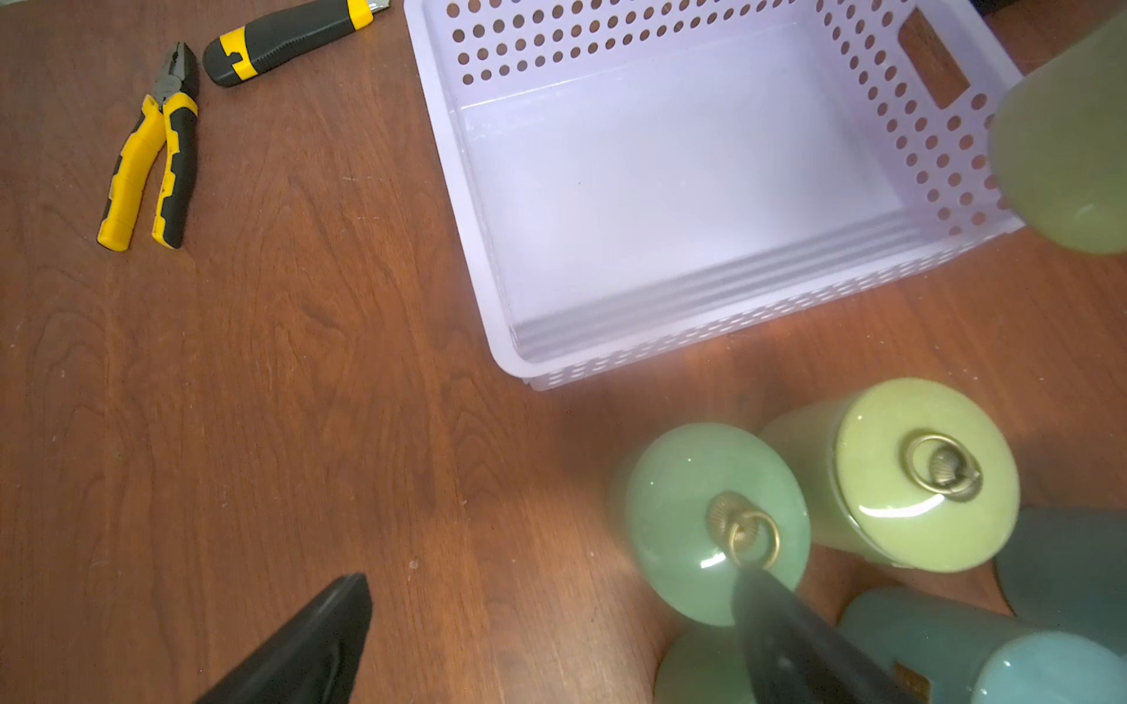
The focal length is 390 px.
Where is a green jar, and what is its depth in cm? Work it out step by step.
Pixel: (710, 473)
Edges: (638, 565), (791, 474)
Size in pixels = sqrt((791 - 638)^2 + (565 - 474)^2) = 178 px
Physical size: about 7.7 cm
Depth = focal length * physical size / size in pixels = 390 * 7.7 / 178 = 16.9 cm
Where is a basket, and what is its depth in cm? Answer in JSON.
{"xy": [706, 165], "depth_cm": 31.2}
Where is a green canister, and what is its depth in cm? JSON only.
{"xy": [898, 456], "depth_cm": 16.9}
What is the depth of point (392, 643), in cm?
23.4
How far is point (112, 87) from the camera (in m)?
0.335
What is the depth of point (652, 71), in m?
0.335
